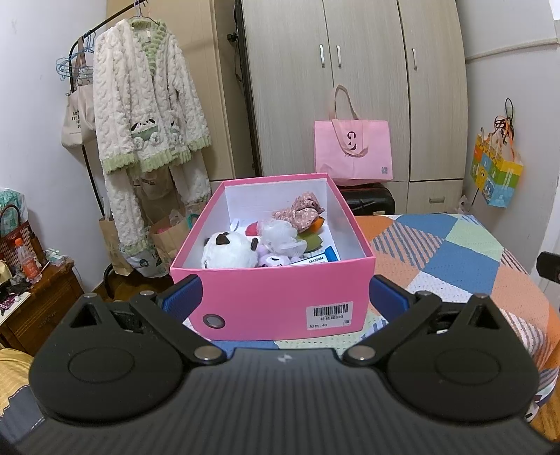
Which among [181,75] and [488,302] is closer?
[488,302]

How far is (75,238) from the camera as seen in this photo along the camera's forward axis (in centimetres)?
107.9

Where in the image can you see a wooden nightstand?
(35,315)

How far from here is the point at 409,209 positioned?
1221mm

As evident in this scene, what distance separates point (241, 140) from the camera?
134.1cm

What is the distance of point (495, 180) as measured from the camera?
716 millimetres

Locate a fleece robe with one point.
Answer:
(147, 116)

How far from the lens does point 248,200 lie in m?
0.505

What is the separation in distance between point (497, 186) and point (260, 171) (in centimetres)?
103.1

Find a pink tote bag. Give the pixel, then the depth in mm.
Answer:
(351,150), 1002 mm

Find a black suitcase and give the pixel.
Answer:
[370,201]

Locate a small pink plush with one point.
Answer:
[275, 261]

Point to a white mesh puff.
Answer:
(280, 236)

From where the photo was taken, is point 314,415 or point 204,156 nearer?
point 314,415

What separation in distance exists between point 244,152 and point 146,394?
1409mm

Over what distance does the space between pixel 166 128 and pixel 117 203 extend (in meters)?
0.362

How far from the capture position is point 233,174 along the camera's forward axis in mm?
1316

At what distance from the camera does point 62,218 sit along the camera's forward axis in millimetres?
994

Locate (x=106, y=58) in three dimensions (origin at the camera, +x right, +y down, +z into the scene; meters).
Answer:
(-0.611, -0.543, 0.627)

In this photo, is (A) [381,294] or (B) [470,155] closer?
(A) [381,294]

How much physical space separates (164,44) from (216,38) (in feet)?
0.910

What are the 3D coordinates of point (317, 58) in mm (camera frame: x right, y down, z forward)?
(149, -664, 955)

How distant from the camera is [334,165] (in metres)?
1.013
